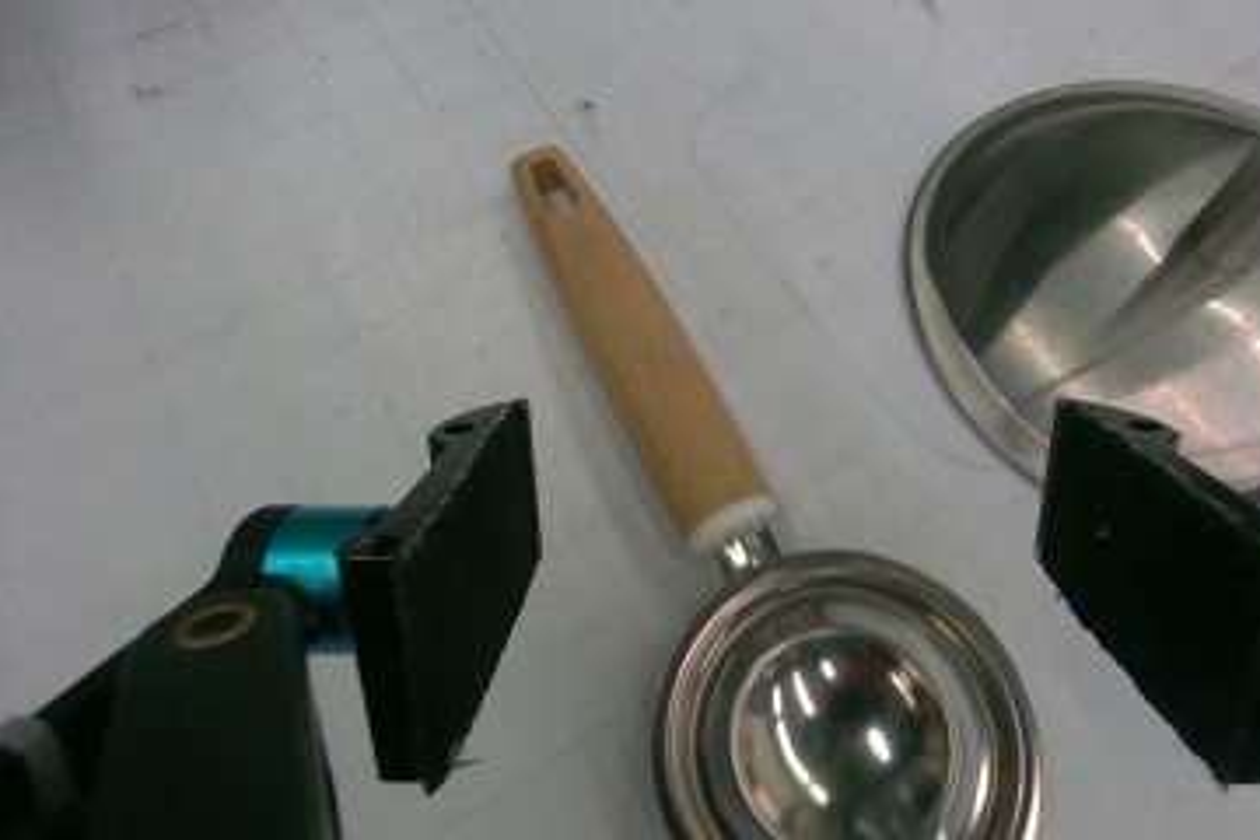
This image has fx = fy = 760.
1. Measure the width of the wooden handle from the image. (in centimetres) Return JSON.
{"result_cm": 2.2}
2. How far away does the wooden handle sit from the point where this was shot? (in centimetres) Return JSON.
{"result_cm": 17.1}
